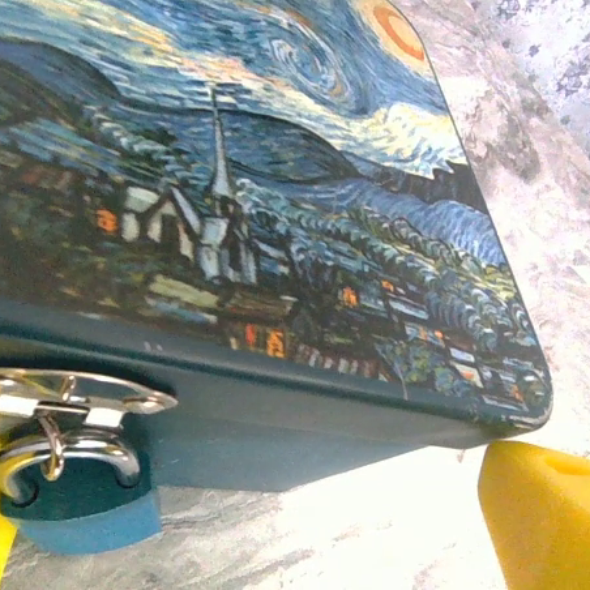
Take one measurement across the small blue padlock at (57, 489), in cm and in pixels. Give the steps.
Physical span ≈ 2.4 cm
Edge pixels: (0, 499), (150, 473)
Span in the image = sqrt((150 - 0)^2 + (499 - 473)^2) = 152 px
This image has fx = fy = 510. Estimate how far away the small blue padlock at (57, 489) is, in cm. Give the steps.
Distance = focal length * physical span / span in the image = 510 * 2.4 / 152 = 8.1 cm
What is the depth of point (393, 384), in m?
0.07
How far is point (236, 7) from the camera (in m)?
0.10
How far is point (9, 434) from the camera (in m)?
0.07
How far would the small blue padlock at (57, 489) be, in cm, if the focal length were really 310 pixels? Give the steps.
Distance = focal length * physical span / span in the image = 310 * 2.4 / 152 = 4.9 cm
